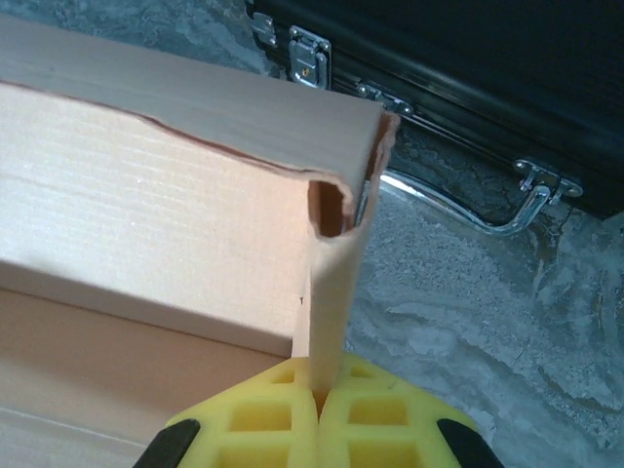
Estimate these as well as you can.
In terms of distance from the camera, does point (289, 25) exceed point (161, 278)? Return a boolean. -> true
Estimate how far from the lens point (52, 378) is. Report lengths in mm. A rough figure will do. Spell it out. -> one hundred twenty-two millimetres
Is point (250, 367) more distant from the camera than 100 millimetres? Return a boolean. -> true
Camera distance of point (364, 354), in mm? A rough figure will do. Spell it out. -> one hundred ninety-nine millimetres
Please compute the straight-line distance between point (530, 351) and point (450, 279). Report lengths in mm. A rough figure will do. Spell it out. -> fifty-three millimetres
How much distance separates the camera from point (450, 279), in mm? A rough figure will do. Spell it out. -> two hundred nine millimetres
